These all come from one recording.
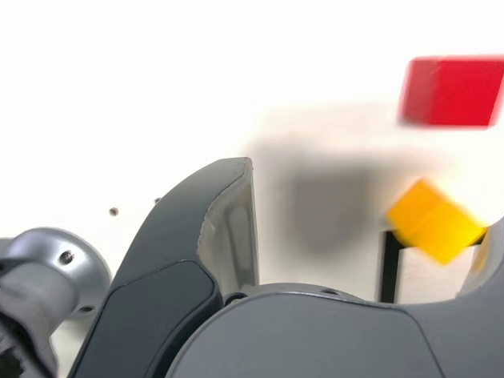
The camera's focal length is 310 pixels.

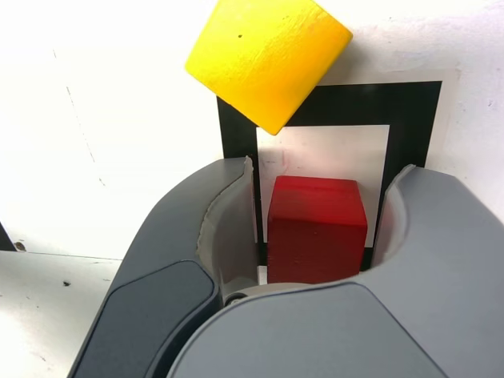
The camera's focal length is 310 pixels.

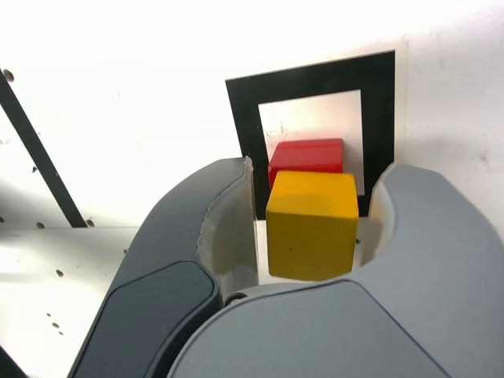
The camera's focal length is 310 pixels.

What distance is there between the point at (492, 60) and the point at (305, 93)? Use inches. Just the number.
3.7
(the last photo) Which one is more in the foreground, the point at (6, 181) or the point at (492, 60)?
point at (492, 60)
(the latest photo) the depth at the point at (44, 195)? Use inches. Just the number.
11.3
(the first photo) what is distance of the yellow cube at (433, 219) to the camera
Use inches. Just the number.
8.4
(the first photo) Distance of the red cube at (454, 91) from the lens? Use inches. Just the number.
7.1
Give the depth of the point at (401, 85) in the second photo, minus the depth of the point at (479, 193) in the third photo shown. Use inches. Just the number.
-2.3
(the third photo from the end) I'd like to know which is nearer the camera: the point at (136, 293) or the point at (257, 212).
point at (136, 293)
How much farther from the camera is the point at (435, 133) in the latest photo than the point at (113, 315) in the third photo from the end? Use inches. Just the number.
4.6
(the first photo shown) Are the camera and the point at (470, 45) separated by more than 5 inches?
yes
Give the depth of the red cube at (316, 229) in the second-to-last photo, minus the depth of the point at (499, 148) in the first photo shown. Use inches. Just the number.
-4.0
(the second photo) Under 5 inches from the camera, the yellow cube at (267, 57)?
yes
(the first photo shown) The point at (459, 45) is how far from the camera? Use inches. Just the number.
8.1
